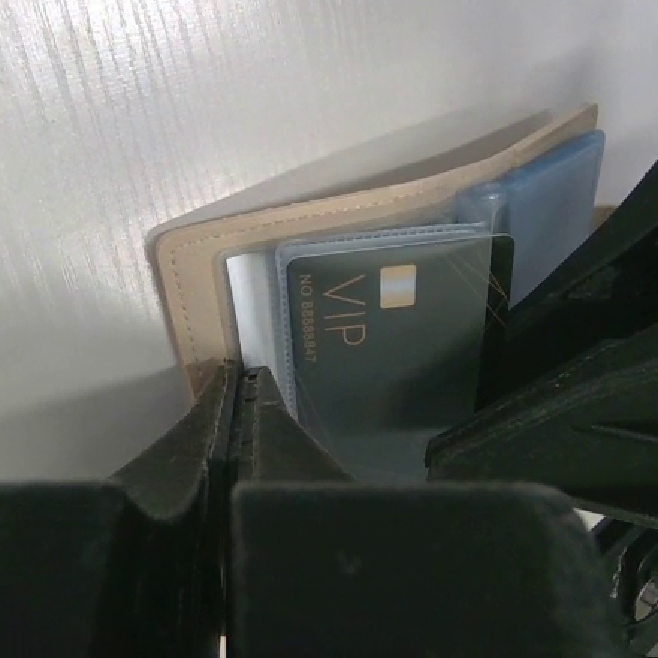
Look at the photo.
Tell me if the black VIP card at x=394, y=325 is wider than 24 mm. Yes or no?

Yes.

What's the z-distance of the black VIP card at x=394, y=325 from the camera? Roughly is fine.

Roughly 14 cm from the viewpoint.

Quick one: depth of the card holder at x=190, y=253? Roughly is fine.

The camera is 13 cm from the card holder at x=190, y=253.

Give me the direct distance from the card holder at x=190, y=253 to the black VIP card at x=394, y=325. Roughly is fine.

5 cm

